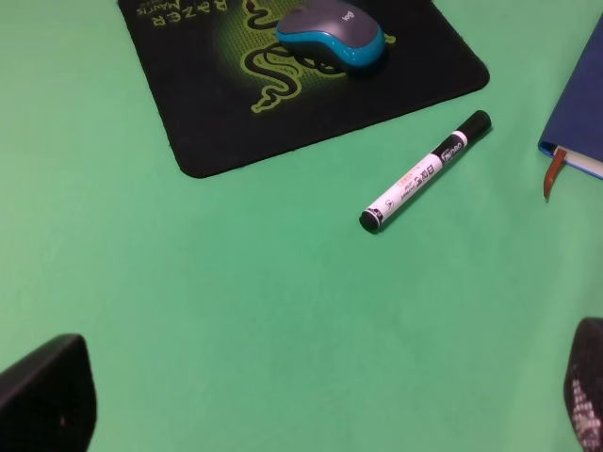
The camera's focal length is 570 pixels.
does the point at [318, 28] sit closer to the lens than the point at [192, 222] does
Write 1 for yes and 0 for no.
0
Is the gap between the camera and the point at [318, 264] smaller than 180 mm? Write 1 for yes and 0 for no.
0
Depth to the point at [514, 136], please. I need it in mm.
From the viewpoint of this photo, the point at [514, 136] is 467 mm away.
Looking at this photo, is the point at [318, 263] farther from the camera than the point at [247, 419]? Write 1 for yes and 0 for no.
1
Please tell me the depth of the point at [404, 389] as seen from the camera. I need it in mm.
The distance between the lens and the point at [404, 389] is 355 mm.
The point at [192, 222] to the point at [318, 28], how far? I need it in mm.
The point at [318, 28] lies at a distance from the point at [192, 222] of about 199 mm.
